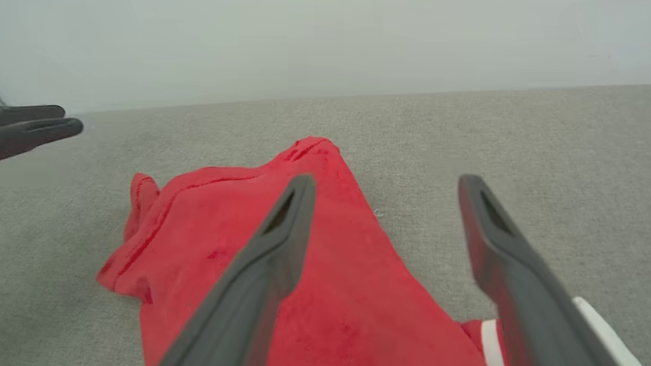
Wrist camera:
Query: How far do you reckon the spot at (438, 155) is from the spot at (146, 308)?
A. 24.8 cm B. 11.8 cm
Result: A.
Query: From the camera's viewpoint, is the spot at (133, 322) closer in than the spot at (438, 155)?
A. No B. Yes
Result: B.
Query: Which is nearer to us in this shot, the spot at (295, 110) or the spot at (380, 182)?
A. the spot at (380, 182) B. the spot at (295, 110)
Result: A.
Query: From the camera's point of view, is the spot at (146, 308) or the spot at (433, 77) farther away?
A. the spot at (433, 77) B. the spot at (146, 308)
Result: A.
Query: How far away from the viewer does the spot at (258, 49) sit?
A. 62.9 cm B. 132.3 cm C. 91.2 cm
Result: A.
